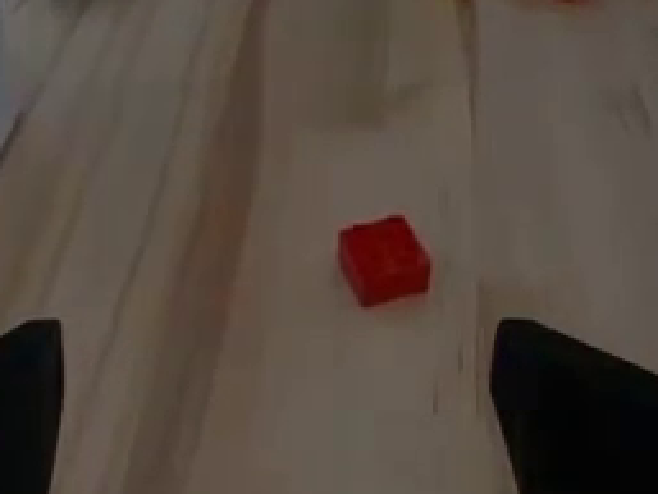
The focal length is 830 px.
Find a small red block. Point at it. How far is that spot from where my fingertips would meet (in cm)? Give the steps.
Where the fingertips would meet: pixel (292, 366), depth ~ 11.0 cm
Small red block: pixel (385, 259), depth ~ 36.6 cm
Ahead = object depth - fingertip depth = 36.6 - 11.0 = 25.6 cm
Right of the fingertips ~ 6.5 cm
Down from the fingertips ~ -0.2 cm
Total distance = sqrt(ahead**2 + right**2 + down**2) = sqrt(25.6**2 + 6.5**2 + (-0.2)**2) = 26.4 cm
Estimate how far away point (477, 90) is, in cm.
47.4
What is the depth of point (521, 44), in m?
0.499
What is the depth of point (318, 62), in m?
0.508
